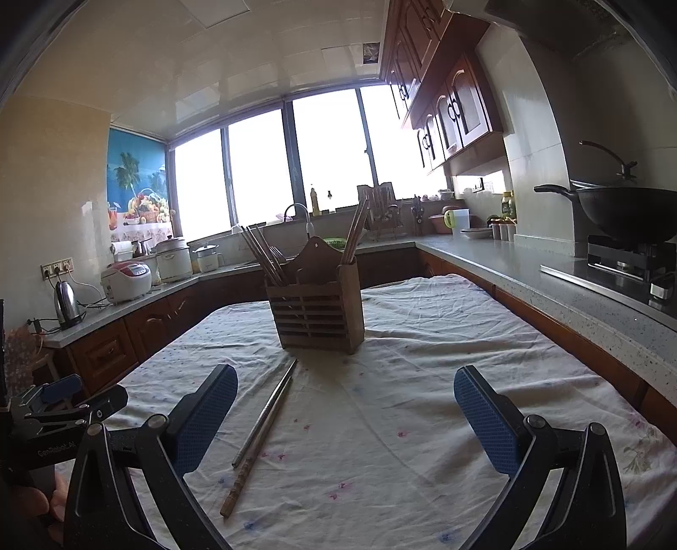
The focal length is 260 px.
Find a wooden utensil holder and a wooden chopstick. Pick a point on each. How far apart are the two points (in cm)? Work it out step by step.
Wooden utensil holder: at (313, 316), depth: about 39.0 cm
Wooden chopstick: at (238, 485), depth: about 15.7 cm
Offset across the image: about 13.0 cm
Depth offset = 39.0 - 15.7 = 23.3 cm
Distance = sqrt(offset across the image^2 + depth offset^2) = sqrt(13.0^2 + 23.3^2) = 26.7 cm
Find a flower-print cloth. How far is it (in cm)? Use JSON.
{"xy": [372, 457], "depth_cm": 18.5}
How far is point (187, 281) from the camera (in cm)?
135.8
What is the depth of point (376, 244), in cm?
146.7
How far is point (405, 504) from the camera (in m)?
0.13
